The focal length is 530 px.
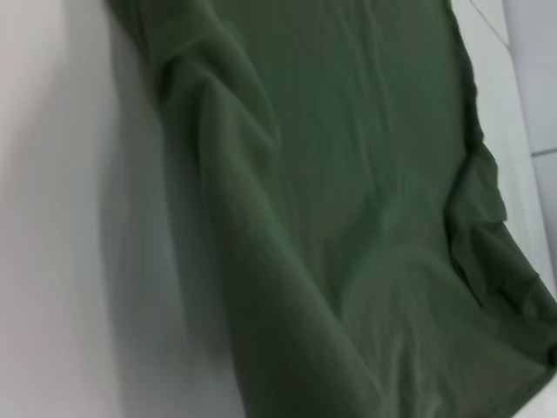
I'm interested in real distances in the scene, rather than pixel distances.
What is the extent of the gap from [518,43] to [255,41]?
0.792 metres

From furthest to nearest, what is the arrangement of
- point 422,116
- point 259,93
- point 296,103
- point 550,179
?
point 550,179 > point 422,116 > point 296,103 > point 259,93

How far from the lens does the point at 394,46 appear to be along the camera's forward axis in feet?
1.531

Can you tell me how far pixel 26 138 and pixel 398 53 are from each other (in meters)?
0.368

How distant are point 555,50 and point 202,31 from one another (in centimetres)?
84.7

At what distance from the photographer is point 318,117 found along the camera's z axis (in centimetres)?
34.2

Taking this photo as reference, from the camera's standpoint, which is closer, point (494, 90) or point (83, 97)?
point (83, 97)

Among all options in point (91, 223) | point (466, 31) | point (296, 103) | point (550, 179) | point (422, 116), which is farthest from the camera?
point (550, 179)

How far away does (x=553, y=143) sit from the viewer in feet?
2.922

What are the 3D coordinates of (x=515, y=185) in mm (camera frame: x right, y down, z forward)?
(350, -40, 771)

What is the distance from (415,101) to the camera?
1.592 feet

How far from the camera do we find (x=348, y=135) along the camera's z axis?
36.8cm

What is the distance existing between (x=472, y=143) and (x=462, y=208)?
0.361ft

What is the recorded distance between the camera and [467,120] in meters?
0.605

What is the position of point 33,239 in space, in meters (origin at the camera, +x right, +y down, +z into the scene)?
(-0.079, 0.009, 0.177)

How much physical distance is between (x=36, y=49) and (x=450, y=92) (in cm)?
48.2

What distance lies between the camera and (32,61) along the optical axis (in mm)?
184

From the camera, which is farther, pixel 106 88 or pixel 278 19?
pixel 278 19

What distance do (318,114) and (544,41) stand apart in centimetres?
74.6

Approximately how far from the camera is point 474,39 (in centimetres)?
72.7

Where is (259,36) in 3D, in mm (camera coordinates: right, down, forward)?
(-7, -101, 304)

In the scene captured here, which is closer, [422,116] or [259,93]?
[259,93]

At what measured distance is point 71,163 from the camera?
191 mm
